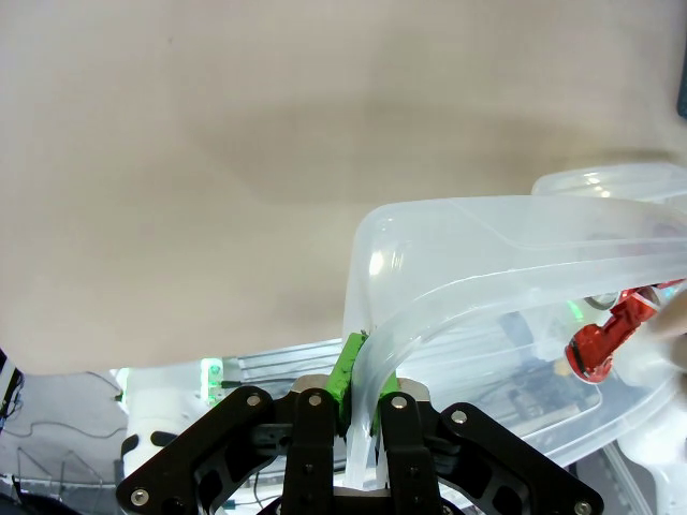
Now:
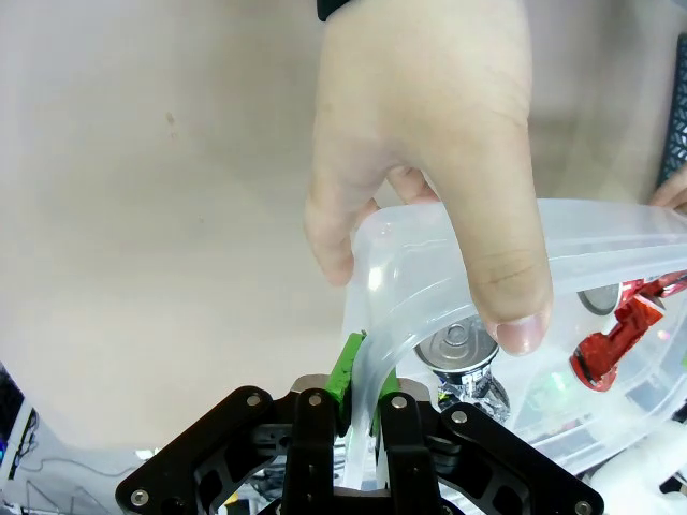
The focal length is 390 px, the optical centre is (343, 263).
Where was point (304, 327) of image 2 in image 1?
[289, 187]
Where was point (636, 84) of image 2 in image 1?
out of view
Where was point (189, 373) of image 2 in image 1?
[149, 256]
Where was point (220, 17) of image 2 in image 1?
out of view
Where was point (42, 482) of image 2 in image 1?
[33, 448]
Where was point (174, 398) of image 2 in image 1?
[132, 294]
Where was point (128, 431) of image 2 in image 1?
[83, 346]
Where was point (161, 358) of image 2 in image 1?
[115, 235]
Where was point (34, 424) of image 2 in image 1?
[20, 383]
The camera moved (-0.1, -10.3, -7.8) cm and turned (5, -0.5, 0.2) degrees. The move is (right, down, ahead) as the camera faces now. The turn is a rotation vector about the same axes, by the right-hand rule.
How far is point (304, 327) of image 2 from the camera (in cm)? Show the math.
Match in image 1: (289, 187)
Lens distortion: small
Without the rotation = (289, 187) rotated by (-5, 0.5, -0.2) degrees = (293, 222)
Shift in y = 222 − 327 = -105 px
Pixels from centre = 222 − 263 = -41 px
Depth = (focal length × move down − pixels from centre × move ahead) / shift = (390 × (-10.3) − (-41) × (-7.8)) / (-105) = (-4017 − 319.8) / (-105) = -4336.8 / (-105) = 41.3 cm
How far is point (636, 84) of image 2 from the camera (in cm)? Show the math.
Match in image 1: out of view, so can't triangulate
Estimated depth ≈ 32.3 cm
